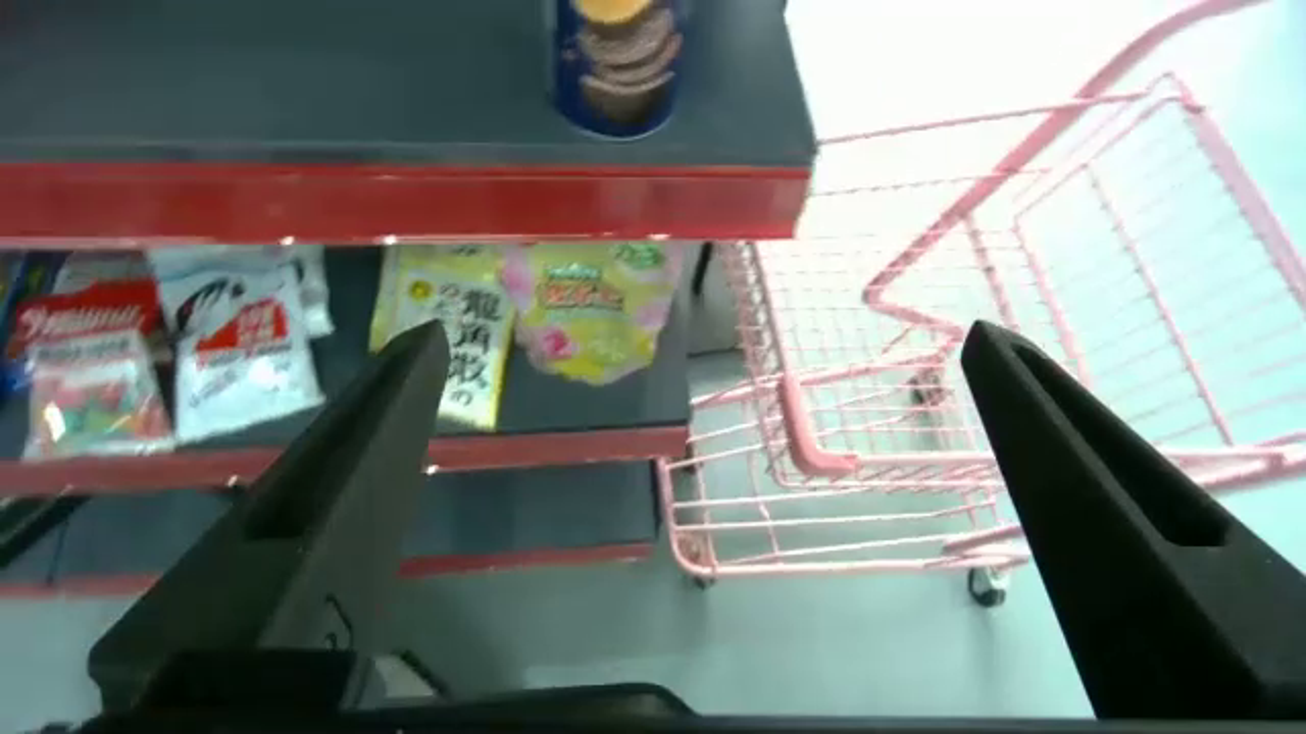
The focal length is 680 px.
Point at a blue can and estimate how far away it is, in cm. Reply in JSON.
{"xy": [619, 37], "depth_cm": 26.7}
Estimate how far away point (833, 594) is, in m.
1.153
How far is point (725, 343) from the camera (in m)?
1.293
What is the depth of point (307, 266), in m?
0.719
